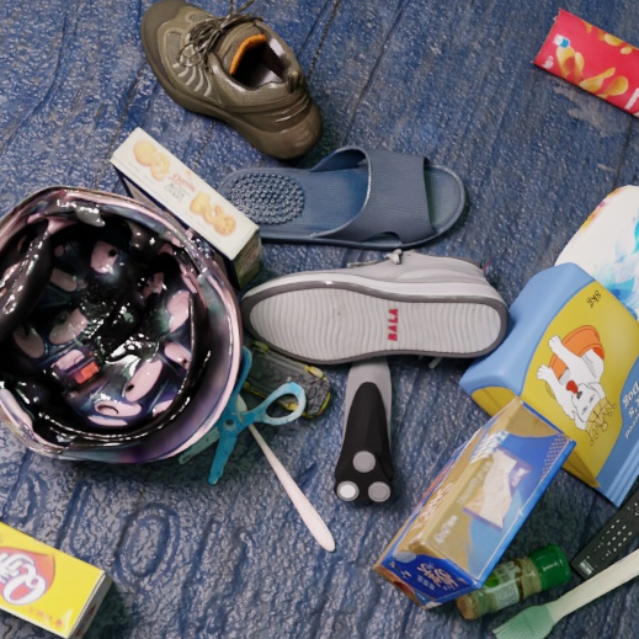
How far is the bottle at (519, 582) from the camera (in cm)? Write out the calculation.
Edge pixels: (456, 606), (567, 559)
Real size parallel to the image plane ≈ 11.6 cm
Size in the image = √((567 − 456)² + (606 − 559)²) = 121 px
Focal length ≈ 1130 px
Depth = focal length × real size ÷ size in the image = 1130 × 11.6 ÷ 121 = 108.3 cm
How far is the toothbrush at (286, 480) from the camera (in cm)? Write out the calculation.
Edge pixels: (251, 425), (332, 551)
Real size parallel to the image plane ≈ 14.4 cm
Size in the image = √((332 − 251)² + (551 − 425)²) = 150 px
Depth = focal length × real size ÷ size in the image = 1130 × 14.4 ÷ 150 = 108.5 cm
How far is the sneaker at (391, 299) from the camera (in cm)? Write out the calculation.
Edge pixels: (243, 311), (504, 301)
Real size parallel to the image plane ≈ 26.0 cm
Size in the image = √((504 − 243)² + (311 − 301)²) = 261 px
Depth = focal length × real size ÷ size in the image = 1130 × 26.0 ÷ 261 = 112.6 cm
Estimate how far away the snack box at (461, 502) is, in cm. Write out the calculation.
Edge pixels: (540, 416), (410, 599)
Real size parallel to the image plane ≈ 20.2 cm
Size in the image = √((540 − 410)² + (599 − 416)²) = 224 px
Depth = focal length × real size ÷ size in the image = 1130 × 20.2 ÷ 224 = 101.9 cm
